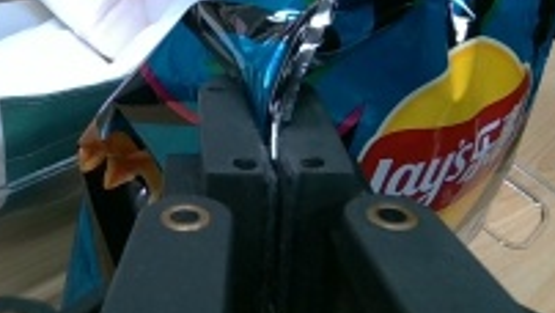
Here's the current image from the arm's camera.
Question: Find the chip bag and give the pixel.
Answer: column 446, row 102

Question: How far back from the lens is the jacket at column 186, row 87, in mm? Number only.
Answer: jacket not found

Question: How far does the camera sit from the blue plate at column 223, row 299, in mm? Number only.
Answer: not found

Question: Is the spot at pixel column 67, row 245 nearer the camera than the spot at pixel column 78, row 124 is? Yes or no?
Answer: no

